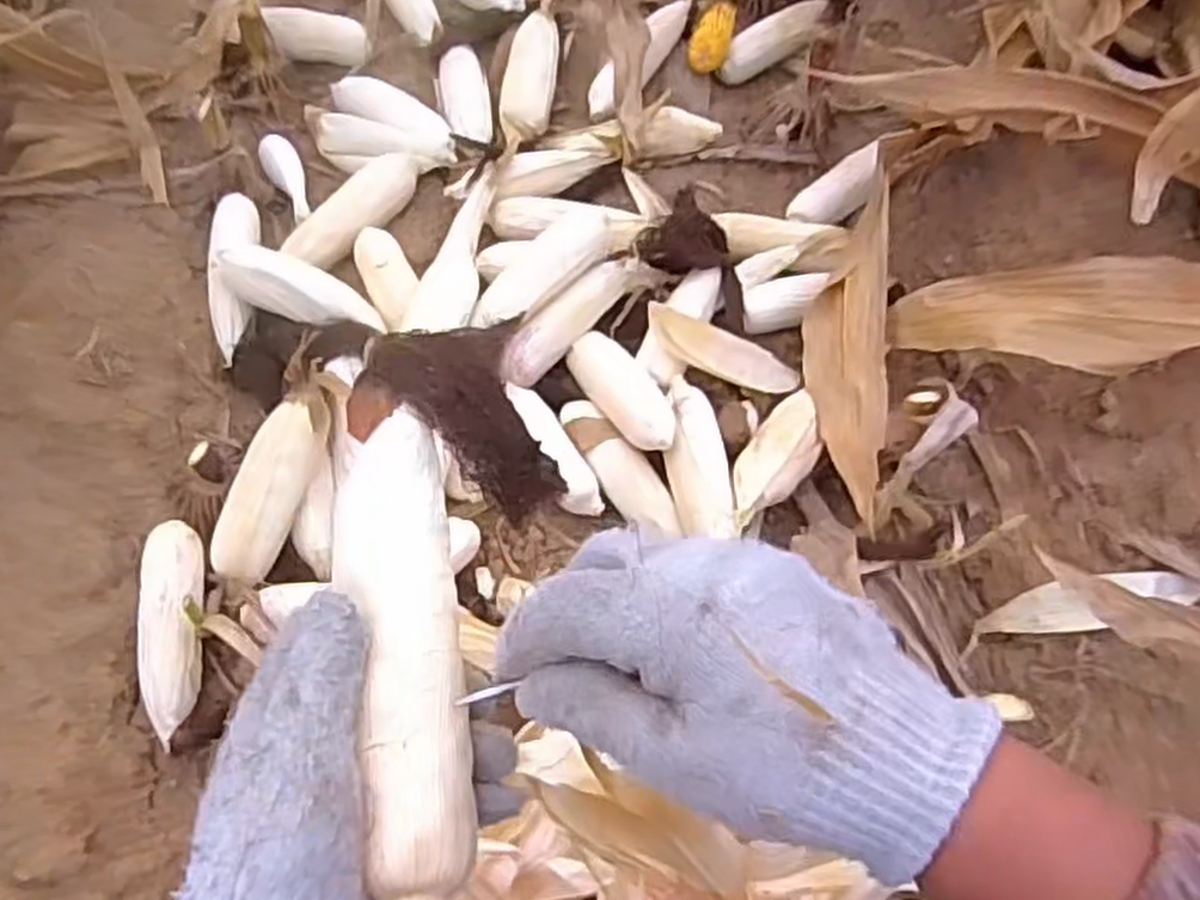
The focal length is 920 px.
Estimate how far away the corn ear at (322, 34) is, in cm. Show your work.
Edge pixels: (267, 30), (369, 44)
Actual size ~ 13.3 cm
Size in the image = sqrt((369 - 267)**2 + (44 - 30)**2) = 103 px
Distance = focal length * actual size / size in the image = 920 * 13.3 / 103 = 118.8 cm
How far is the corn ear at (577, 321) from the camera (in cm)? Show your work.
Edge pixels: (503, 379), (643, 264)
Actual size ~ 19.1 cm
Size in the image = sqrt((643 - 503)**2 + (379 - 264)**2) = 181 px
Distance = focal length * actual size / size in the image = 920 * 19.1 / 181 = 97.1 cm
